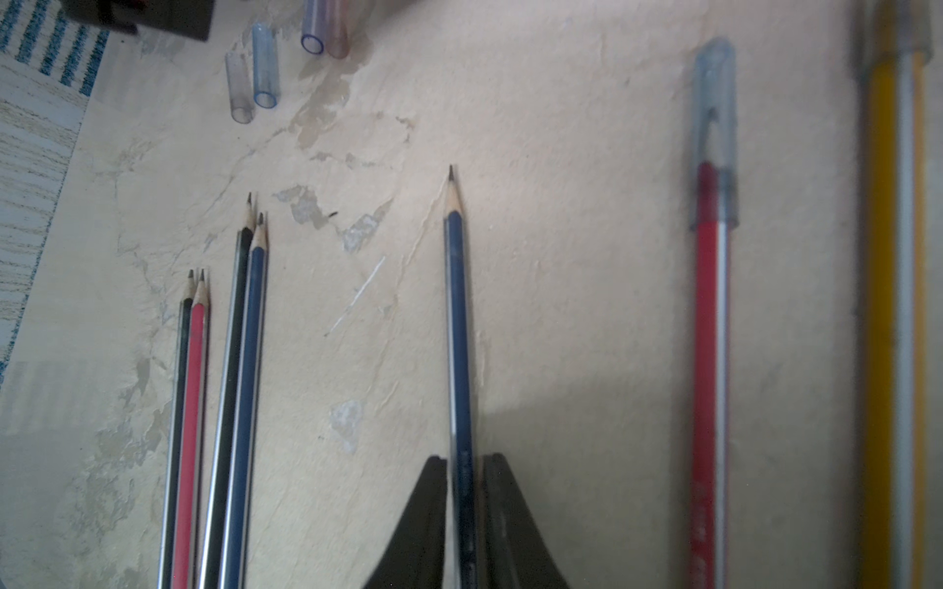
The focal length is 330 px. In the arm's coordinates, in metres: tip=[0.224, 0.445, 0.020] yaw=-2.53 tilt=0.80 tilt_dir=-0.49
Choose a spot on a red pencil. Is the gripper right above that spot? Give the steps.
Red pencil: at (184, 534)
Spot straight below the gripper: (471, 479)
Offset right in the image ≈ -0.136 m
Offset up in the image ≈ -0.037 m
Image right, in the arm's axes = (cos(yaw), sin(yaw)) = (cos(-2.53), sin(-2.53)) = (-0.819, -0.574)
Image up, in the arm's axes = (-sin(yaw), cos(yaw)) = (0.574, -0.819)
Move = offset right × image right + offset up × image up = -0.136 × (-0.819, -0.574) + (-0.037) × (0.574, -0.819) = (0.090, 0.108) m
Goal = tip + move = (0.224, 0.445) + (0.090, 0.108) = (0.314, 0.553) m
Length of the move = √(0.090² + 0.108²) = 0.141 m
Lined up (within 0.02 m)? 0.141 ≥ 0.02, so no
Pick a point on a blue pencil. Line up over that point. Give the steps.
Blue pencil: at (459, 383)
Spot straight below the gripper: (471, 479)
Offset right in the image ≈ -0.004 m
Offset up in the image ≈ 0.025 m
Image right, in the arm's axes = (cos(yaw), sin(yaw)) = (cos(-2.53), sin(-2.53)) = (-0.819, -0.574)
Image up, in the arm's axes = (-sin(yaw), cos(yaw)) = (0.574, -0.819)
Move = offset right × image right + offset up × image up = -0.004 × (-0.819, -0.574) + 0.025 × (0.574, -0.819) = (0.018, -0.018) m
Goal = tip + move = (0.224, 0.445) + (0.018, -0.018) = (0.242, 0.427) m
Length of the move = √(0.018² + (-0.018)²) = 0.025 m
Lined up already (within 0.02 m)? 0.025 ≥ 0.02, so no
